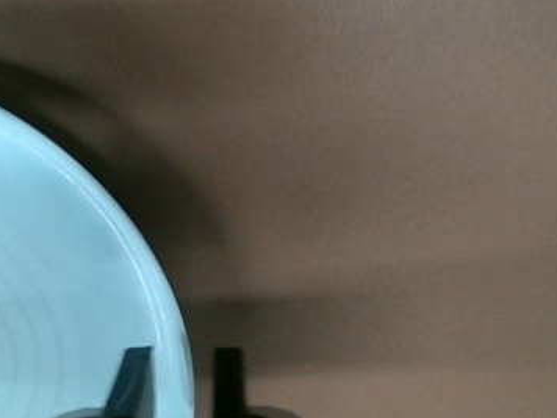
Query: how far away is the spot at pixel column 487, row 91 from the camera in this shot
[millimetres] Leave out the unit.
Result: 163
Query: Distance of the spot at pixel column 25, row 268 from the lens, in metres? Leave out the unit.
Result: 0.159
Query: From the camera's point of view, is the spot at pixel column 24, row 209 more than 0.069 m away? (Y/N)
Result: Y
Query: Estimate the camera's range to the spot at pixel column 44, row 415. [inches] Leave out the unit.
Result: 6.8
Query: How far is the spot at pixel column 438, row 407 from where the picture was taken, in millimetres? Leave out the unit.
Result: 194
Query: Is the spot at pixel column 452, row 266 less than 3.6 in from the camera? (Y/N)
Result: N
